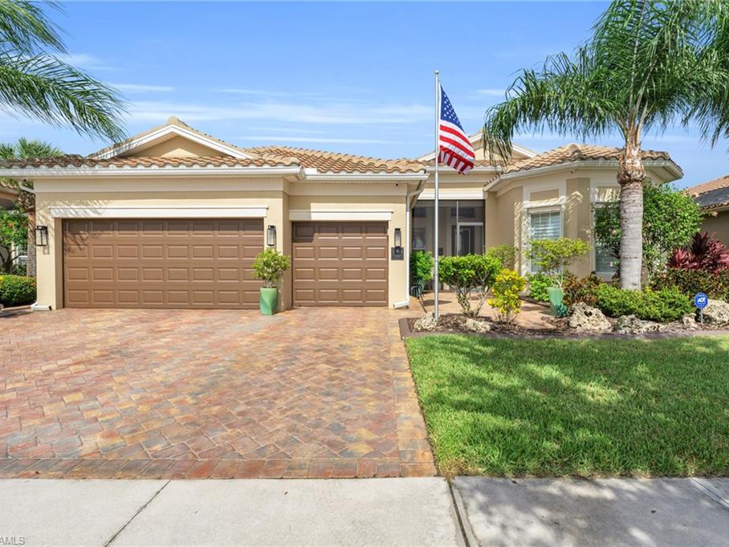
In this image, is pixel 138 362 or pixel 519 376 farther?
pixel 138 362

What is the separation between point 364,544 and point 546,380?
3.48m

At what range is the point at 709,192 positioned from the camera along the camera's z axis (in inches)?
697

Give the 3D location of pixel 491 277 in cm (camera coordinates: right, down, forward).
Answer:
(278, 9, 869)

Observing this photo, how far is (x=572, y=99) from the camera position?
353 inches

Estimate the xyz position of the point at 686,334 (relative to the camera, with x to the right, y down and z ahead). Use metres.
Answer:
(6.18, 1.17, 7.52)

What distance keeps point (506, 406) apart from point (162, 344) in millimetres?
6170

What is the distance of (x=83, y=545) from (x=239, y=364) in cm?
378

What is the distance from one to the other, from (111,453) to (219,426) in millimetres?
911

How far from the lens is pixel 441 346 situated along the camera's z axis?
6835 millimetres

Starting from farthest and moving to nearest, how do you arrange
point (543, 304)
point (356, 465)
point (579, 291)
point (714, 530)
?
point (543, 304), point (579, 291), point (356, 465), point (714, 530)

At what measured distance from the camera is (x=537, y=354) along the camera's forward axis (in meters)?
6.25

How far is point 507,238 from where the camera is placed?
1480 centimetres

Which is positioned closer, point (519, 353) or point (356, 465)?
point (356, 465)

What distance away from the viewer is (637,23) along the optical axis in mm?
8306

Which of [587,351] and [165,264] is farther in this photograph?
[165,264]

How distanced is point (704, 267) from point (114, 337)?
14502 millimetres

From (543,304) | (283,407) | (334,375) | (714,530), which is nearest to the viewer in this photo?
(714,530)

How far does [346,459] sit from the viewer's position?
3432mm

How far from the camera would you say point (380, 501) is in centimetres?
287

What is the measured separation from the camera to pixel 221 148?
12.0 m

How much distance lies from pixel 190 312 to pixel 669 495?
10841 mm

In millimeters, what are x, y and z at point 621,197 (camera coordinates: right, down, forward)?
(6166, -1826, 9456)
